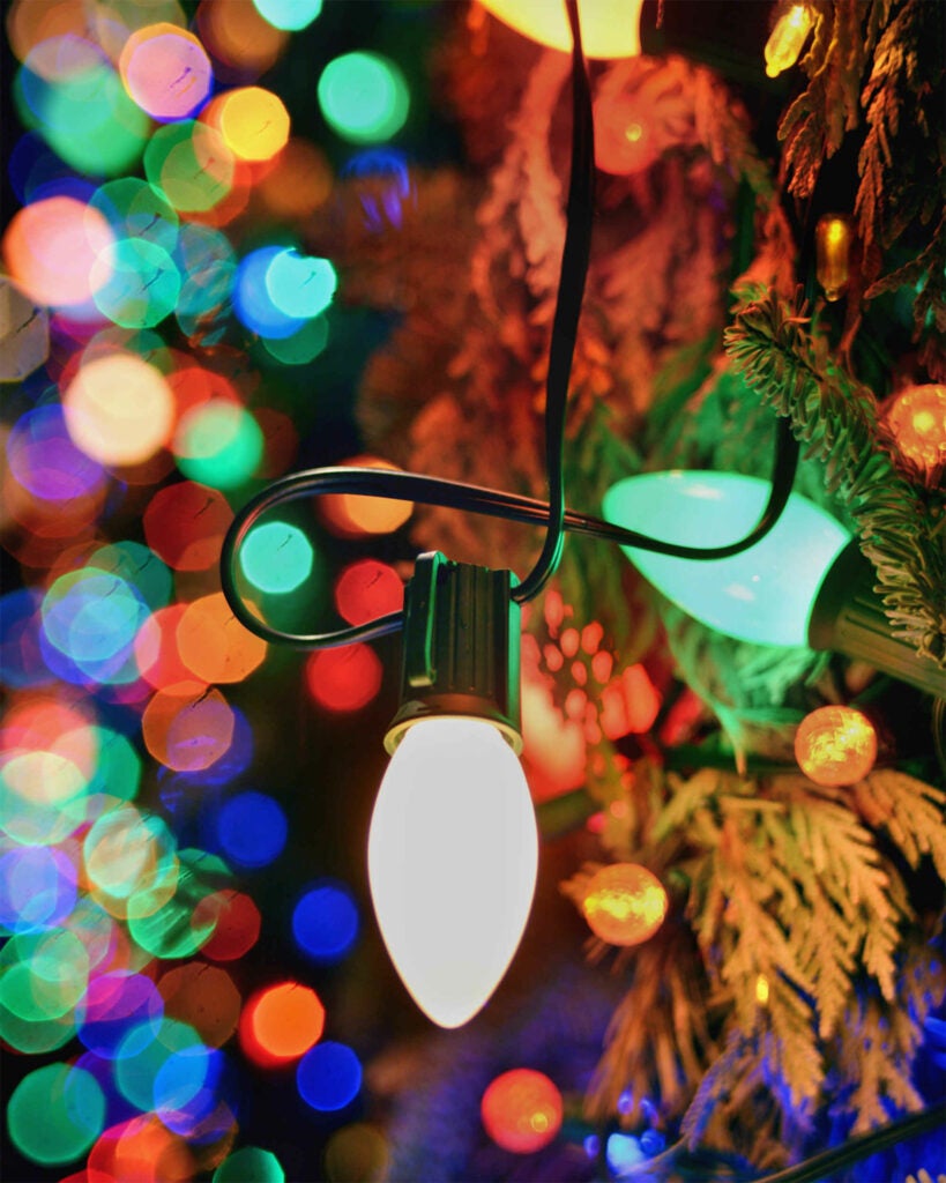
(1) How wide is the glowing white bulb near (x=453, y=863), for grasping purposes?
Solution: about 2.6 cm
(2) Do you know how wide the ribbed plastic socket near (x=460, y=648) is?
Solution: about 1.8 cm
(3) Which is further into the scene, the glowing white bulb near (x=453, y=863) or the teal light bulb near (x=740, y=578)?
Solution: the teal light bulb
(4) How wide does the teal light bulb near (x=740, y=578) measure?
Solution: about 3.3 cm
